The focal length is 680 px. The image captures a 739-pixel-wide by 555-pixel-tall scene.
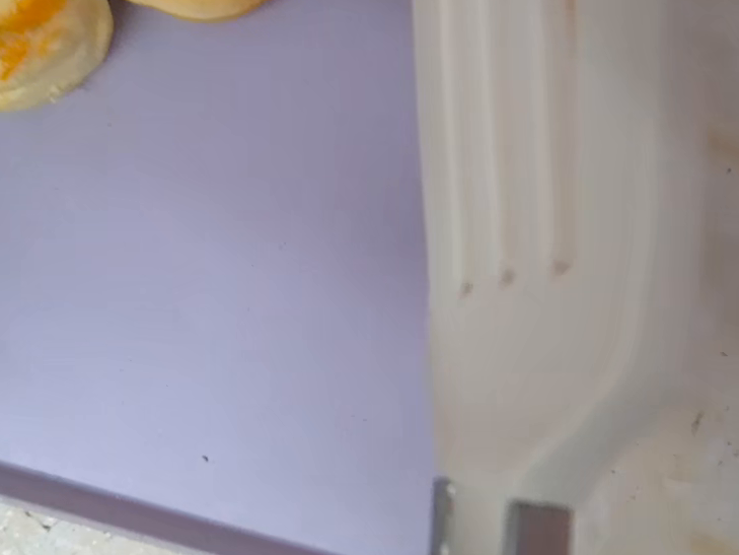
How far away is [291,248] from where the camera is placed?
0.810ft

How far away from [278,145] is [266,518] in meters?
0.13

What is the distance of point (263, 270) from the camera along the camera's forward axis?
0.806 ft

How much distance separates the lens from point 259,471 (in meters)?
0.24

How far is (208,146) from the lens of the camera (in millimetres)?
245

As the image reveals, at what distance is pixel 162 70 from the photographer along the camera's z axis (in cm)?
24.5

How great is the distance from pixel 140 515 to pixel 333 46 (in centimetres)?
17.5

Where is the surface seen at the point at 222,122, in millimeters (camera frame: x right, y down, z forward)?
(-55, -54, 246)

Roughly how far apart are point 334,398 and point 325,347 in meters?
0.02

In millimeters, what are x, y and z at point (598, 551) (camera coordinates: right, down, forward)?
(78, 90, 258)

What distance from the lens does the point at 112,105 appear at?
243 mm

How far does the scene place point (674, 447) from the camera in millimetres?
262

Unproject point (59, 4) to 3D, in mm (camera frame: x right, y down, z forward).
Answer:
(-99, -82, 205)

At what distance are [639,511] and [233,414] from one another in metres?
0.15

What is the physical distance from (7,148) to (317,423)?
151 millimetres

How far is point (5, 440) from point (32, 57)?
0.13 meters

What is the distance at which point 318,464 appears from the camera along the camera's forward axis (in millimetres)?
246

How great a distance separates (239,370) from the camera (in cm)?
24.4
